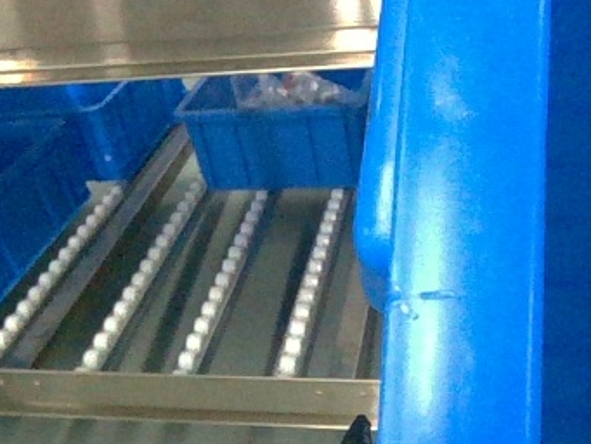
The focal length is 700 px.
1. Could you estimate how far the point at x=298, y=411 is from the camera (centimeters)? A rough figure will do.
97cm
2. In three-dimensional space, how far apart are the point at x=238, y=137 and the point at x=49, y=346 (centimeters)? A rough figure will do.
49cm
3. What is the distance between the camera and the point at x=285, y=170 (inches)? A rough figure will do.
53in
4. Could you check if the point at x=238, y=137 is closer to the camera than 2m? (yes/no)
yes
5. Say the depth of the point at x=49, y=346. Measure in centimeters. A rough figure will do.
109cm
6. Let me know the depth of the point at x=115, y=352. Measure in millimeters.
1080mm
